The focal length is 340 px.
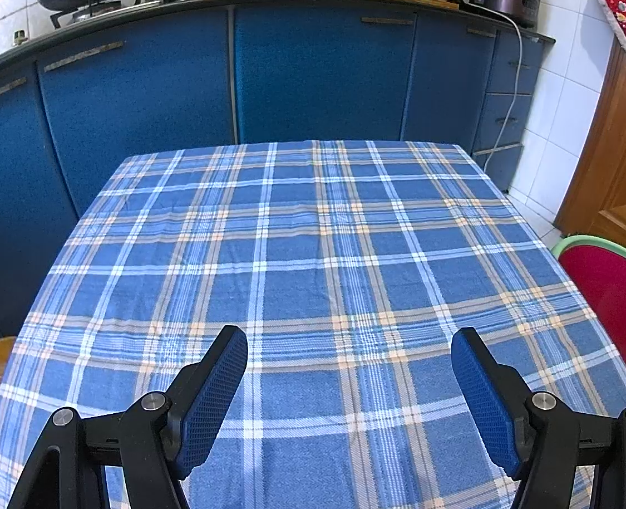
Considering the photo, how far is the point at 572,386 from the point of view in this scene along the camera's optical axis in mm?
199

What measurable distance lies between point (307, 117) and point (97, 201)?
1.630 ft

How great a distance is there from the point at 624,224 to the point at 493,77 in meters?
0.770

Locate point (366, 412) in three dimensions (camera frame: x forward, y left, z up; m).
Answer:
(0.208, -0.033, -0.105)

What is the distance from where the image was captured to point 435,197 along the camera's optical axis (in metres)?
0.397

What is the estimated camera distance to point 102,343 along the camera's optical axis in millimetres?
246

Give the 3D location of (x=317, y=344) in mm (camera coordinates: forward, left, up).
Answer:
(251, -2, -67)

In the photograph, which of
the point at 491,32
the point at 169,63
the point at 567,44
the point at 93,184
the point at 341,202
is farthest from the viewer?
the point at 567,44

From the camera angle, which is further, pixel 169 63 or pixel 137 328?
pixel 169 63

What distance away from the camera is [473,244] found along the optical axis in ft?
1.089

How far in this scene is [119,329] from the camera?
0.258 metres

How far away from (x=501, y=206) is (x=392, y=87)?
1.804 ft

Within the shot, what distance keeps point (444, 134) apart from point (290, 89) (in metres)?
0.576

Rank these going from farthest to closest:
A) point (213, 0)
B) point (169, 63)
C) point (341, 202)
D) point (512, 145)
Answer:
point (512, 145) > point (169, 63) > point (213, 0) > point (341, 202)

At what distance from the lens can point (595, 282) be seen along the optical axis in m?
0.395

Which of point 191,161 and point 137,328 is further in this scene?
point 191,161

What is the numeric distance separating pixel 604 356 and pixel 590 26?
52.94 inches

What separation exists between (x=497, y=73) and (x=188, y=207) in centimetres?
109.8

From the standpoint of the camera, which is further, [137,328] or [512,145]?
[512,145]

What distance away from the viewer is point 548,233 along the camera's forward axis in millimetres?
1225

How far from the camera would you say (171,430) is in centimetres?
6.8

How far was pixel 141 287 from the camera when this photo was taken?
0.294 metres

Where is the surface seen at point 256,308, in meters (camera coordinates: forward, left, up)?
(0.279, 0.047, -0.044)
